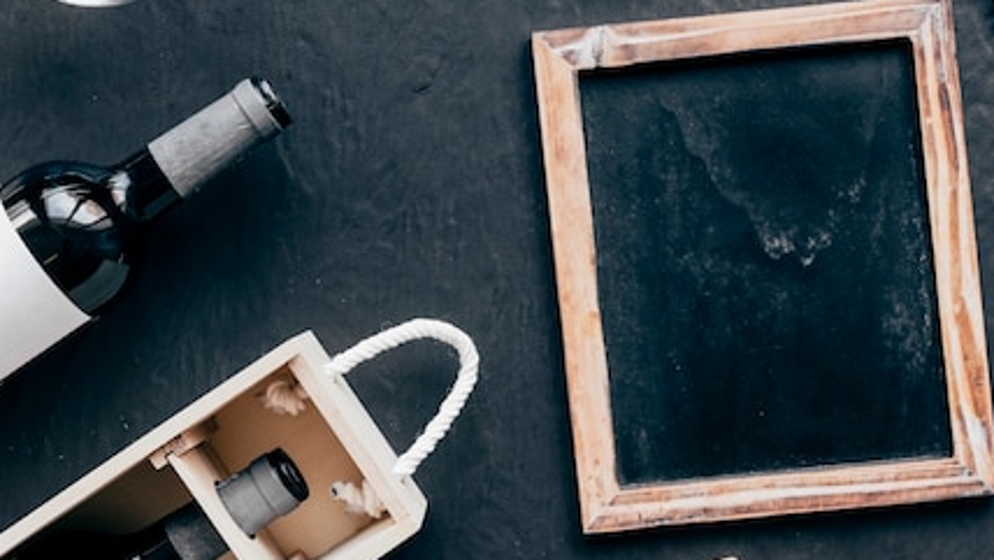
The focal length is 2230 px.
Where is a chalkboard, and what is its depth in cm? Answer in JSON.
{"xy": [767, 261], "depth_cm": 106.0}
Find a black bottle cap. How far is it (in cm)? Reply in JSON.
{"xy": [263, 491], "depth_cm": 92.1}
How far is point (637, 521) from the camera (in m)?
1.052
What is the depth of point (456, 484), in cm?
105.9
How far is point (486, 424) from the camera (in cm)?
105.9
